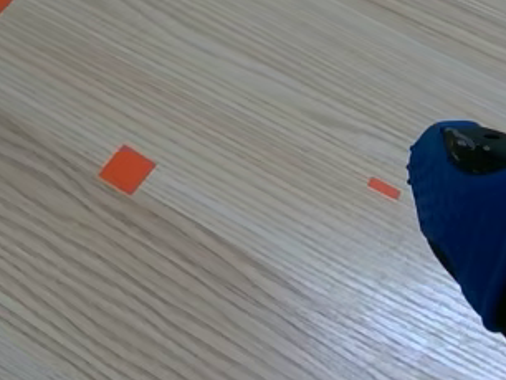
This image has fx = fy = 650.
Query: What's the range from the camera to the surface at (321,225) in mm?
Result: 302 mm
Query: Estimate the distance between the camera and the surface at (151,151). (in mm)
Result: 304 mm
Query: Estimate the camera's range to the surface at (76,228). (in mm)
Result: 284 mm
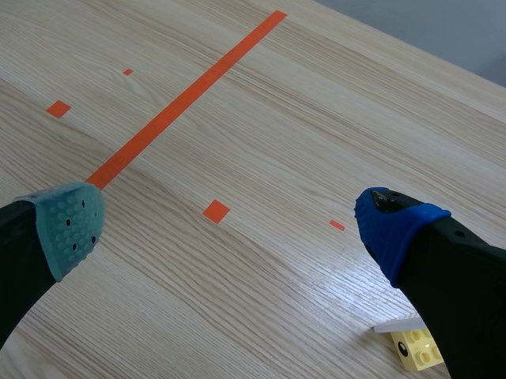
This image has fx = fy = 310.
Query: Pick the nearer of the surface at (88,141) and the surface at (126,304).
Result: the surface at (126,304)
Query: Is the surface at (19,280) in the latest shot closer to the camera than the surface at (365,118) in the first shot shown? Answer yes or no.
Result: yes
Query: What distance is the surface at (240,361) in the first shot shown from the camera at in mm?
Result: 274 mm
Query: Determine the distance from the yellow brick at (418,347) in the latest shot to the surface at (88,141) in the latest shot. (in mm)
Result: 364 mm
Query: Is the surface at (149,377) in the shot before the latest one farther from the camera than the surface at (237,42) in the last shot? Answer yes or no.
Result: no
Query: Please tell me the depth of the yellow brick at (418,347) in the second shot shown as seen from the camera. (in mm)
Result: 245 mm
